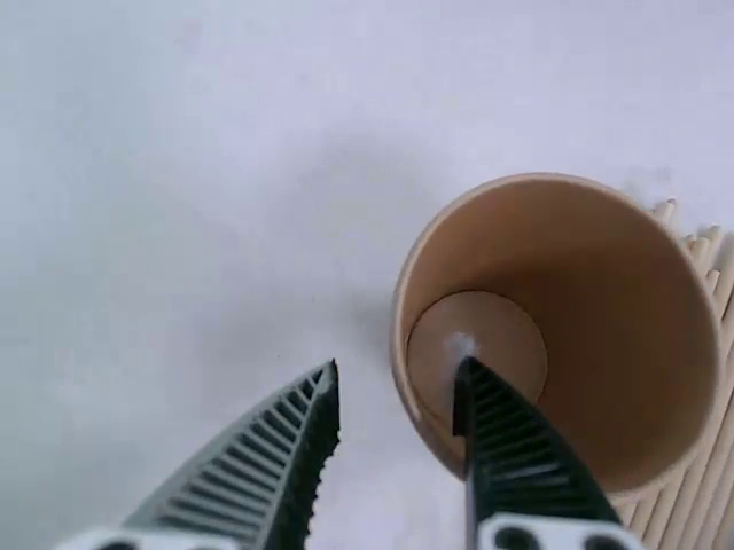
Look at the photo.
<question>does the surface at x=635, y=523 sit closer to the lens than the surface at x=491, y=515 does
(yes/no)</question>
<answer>no</answer>
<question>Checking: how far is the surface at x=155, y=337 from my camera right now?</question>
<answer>20.4 cm</answer>
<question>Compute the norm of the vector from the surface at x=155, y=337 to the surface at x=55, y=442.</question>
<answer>5.2 cm</answer>
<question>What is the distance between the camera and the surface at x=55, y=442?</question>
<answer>19.4 cm</answer>
